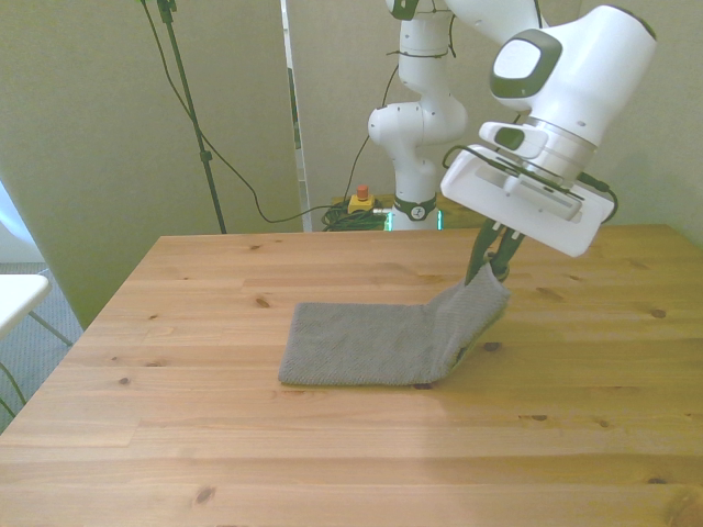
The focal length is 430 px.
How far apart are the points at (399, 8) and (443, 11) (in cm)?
8.6
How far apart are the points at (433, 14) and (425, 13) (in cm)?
1.6
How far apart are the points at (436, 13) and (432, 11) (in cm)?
1.3
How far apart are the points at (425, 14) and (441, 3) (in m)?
0.04
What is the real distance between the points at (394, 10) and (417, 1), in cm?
4.5
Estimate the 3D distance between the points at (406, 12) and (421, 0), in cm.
3.3
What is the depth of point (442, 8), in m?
0.81
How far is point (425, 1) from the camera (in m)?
0.80
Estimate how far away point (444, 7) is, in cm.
80.8
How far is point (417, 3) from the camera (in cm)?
79.7
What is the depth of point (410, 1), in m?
0.79
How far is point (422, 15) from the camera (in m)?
0.83
